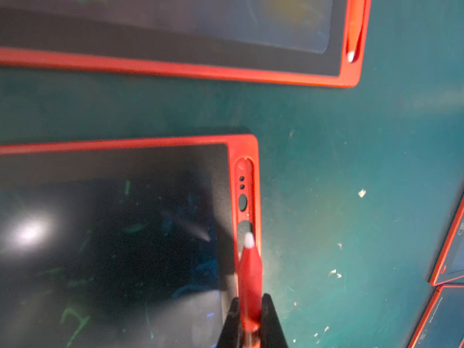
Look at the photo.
Horizontal and vertical move so the jaws point at the writing tablet at column 96, row 168 (centimetres)? A rough figure will do.

Left 5 cm / up 6 cm

Up or down, and how much, to bring the fingers in line with the red stylus at column 250, row 271 in the wrist camera picture (centimetres)? A rough figure will do.

Up 2 cm

